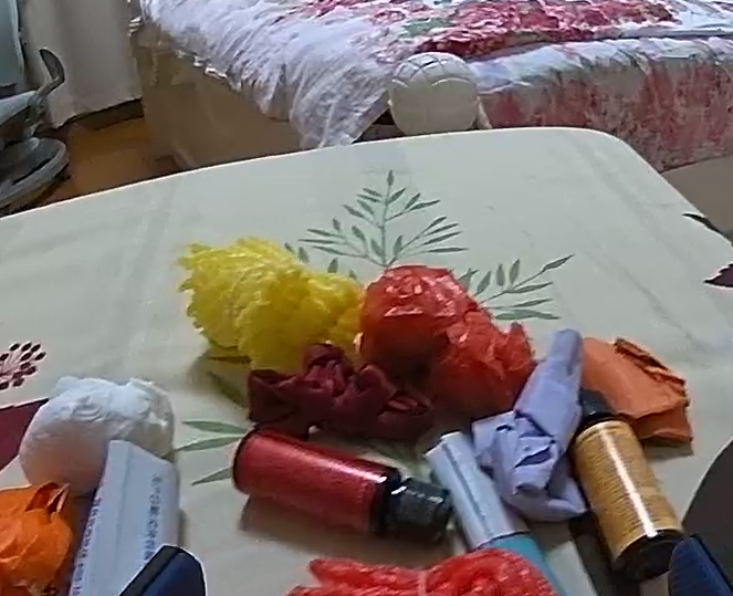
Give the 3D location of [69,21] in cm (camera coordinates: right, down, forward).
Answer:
(-126.1, -118.2, 250.5)

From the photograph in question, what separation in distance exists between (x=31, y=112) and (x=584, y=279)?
236.9cm

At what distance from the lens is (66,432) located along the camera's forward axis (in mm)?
216

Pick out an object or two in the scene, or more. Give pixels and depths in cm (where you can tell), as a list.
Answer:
- yellow net (265, 298)
- white paper ball (100, 425): 22.0 cm
- teal-and-white tube (503, 535)
- crumpled lilac wrapper (536, 436): 21.3 cm
- white flat tube (127, 546): 18.8 cm
- black cap (414, 509): 19.8 cm

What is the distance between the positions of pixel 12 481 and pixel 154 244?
0.19m

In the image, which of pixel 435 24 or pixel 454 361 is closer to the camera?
pixel 454 361

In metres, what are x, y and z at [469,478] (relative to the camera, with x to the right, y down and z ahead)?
(0.033, 0.058, 0.212)

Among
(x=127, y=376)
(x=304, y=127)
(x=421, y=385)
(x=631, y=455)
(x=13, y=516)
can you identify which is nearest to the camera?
(x=13, y=516)

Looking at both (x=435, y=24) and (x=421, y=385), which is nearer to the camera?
(x=421, y=385)

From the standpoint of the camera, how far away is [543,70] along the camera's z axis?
2.516 feet

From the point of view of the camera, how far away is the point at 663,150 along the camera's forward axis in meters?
0.93

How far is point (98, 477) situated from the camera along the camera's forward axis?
22.0 cm

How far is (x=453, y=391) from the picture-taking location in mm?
239

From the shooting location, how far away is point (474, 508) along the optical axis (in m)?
0.20

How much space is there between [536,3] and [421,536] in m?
0.85

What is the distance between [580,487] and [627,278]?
5.84 inches

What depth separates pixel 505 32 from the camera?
30.30 inches

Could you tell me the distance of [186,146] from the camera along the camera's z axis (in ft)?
6.57
